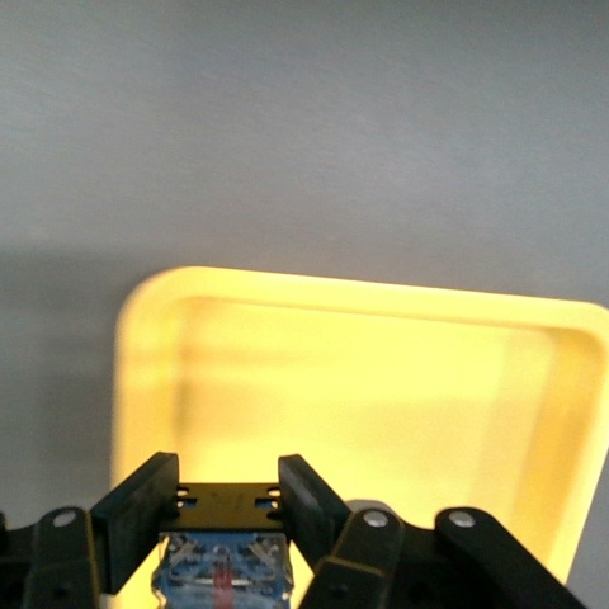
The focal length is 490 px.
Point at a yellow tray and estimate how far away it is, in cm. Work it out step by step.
Pixel: (429, 400)
Edges: (117, 341), (607, 448)
Size in the image = √((607 - 117)² + (448 - 341)²) = 502 px
True size ≈ 27.0 cm
Depth = focal length · true size / size in the image = 490 · 27.0 / 502 = 26.4 cm
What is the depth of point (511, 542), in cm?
9.3
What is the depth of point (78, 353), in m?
0.274
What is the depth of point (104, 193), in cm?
25.3
